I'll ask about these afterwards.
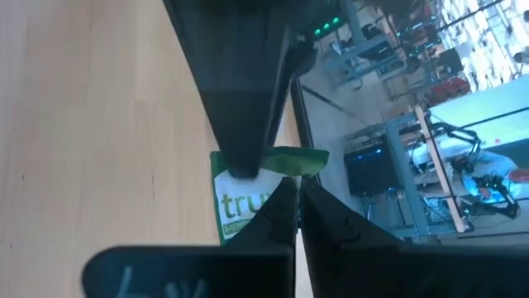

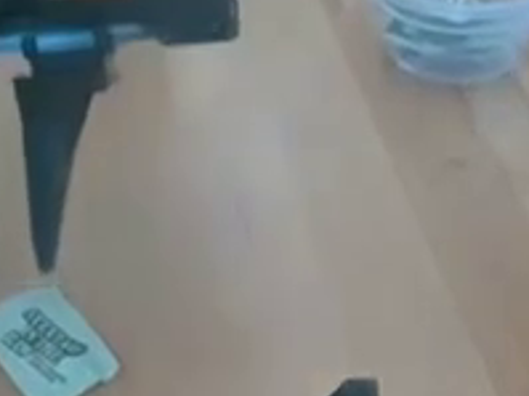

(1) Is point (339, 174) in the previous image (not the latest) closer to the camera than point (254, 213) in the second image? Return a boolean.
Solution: false
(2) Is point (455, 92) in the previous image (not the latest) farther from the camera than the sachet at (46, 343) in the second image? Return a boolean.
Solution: true
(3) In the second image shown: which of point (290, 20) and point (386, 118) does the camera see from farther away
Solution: point (290, 20)
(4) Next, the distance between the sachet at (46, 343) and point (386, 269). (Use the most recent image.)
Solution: 0.14 m
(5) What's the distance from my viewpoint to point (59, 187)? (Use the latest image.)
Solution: 0.32 m
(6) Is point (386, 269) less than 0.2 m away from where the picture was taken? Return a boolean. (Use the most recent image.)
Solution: false
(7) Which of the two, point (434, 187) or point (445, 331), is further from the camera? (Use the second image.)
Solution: point (434, 187)
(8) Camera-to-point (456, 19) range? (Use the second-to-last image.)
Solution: 3.29 m
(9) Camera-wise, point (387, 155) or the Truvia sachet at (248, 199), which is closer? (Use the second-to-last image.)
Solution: the Truvia sachet at (248, 199)
